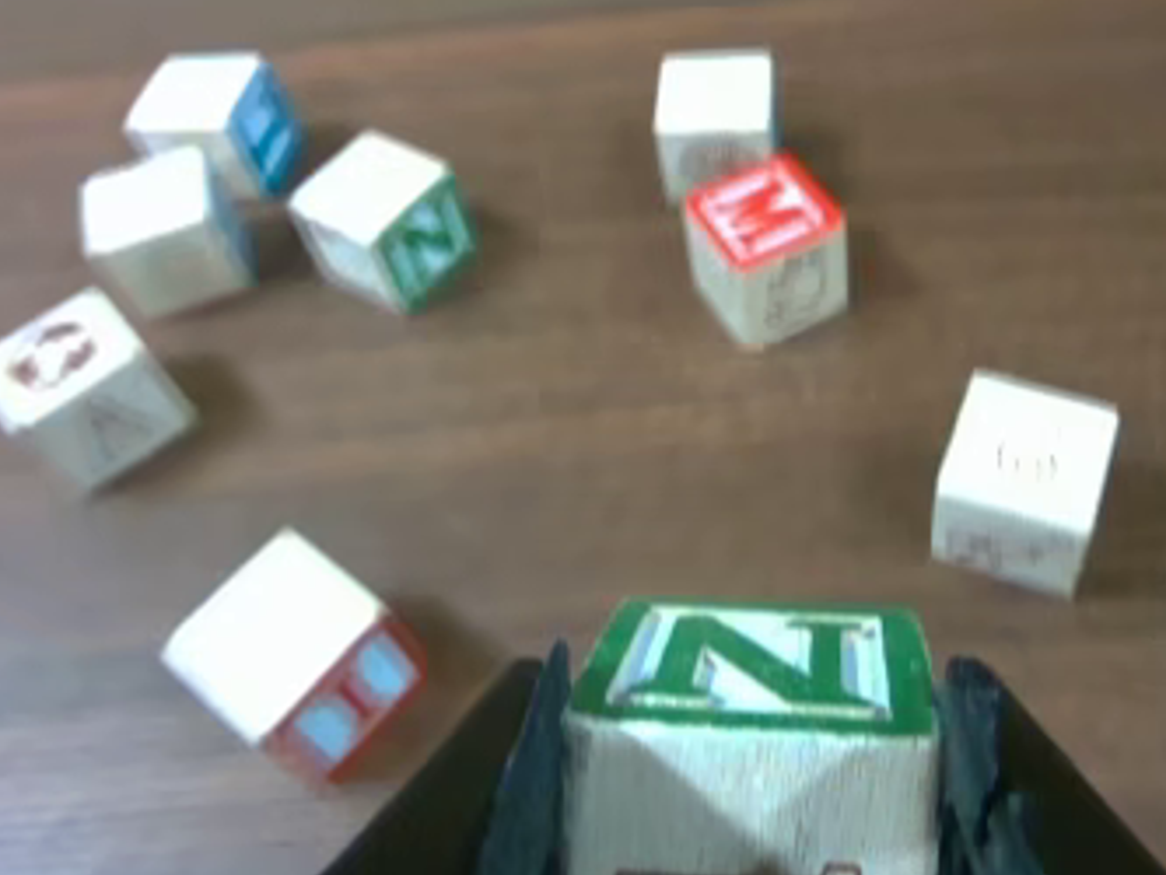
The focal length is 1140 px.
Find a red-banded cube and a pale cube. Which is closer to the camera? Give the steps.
Red-banded cube: at (768, 232), depth ≈ 27.3 cm
Pale cube: at (1031, 439), depth ≈ 22.9 cm
Comparison: 22.9 < 27.3
Closer: pale cube
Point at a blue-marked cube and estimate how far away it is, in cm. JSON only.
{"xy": [215, 103], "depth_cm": 32.1}
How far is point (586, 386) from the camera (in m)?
0.284
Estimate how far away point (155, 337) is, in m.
0.305
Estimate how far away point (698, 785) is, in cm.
8.0
